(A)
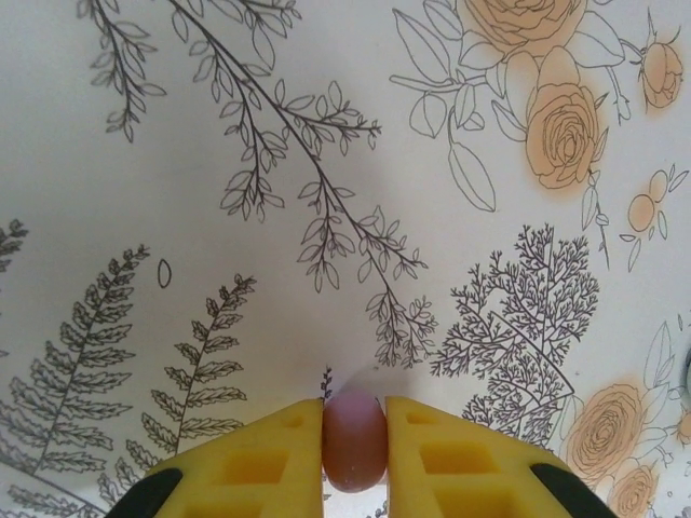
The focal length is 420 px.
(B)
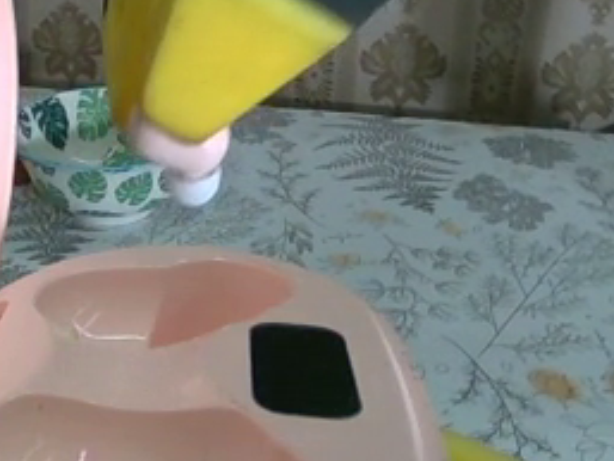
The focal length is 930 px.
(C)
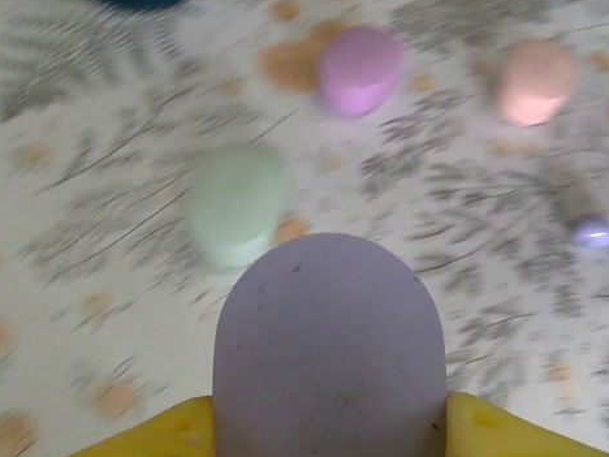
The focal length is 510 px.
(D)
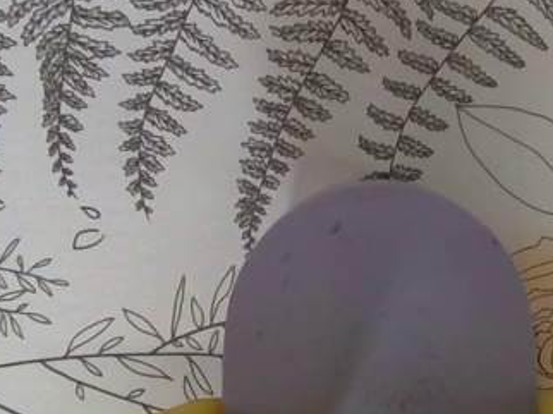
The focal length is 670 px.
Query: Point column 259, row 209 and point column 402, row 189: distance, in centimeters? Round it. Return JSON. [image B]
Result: {"answer_cm": 10}
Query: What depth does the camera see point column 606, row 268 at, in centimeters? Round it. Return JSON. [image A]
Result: {"answer_cm": 13}
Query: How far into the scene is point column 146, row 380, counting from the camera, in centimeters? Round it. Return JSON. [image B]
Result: {"answer_cm": 8}
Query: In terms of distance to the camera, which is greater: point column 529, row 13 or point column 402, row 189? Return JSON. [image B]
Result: {"answer": "point column 529, row 13"}
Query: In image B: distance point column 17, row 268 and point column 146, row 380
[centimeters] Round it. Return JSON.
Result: {"answer_cm": 44}
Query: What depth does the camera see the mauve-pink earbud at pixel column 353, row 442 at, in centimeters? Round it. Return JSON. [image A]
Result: {"answer_cm": 9}
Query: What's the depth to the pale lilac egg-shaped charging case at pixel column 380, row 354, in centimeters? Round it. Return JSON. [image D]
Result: {"answer_cm": 8}
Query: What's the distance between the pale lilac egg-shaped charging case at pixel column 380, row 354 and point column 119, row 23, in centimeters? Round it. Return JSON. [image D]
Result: {"answer_cm": 7}
